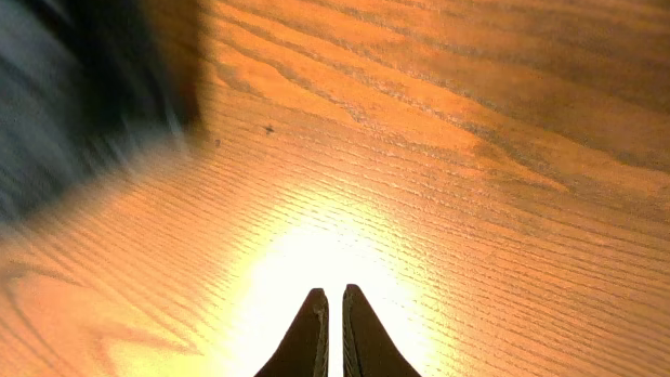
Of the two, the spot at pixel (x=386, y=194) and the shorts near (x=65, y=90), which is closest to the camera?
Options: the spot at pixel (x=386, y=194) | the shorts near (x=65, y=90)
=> the spot at pixel (x=386, y=194)
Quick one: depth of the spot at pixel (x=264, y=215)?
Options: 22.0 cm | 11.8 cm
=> 22.0 cm
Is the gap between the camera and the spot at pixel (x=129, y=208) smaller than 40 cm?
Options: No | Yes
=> Yes
